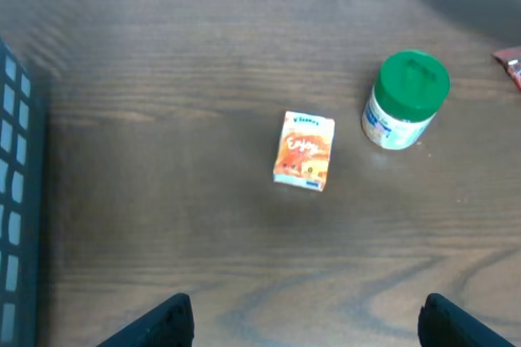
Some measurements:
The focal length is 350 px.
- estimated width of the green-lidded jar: 0.062 m
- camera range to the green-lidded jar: 0.310 m
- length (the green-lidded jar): 0.096 m
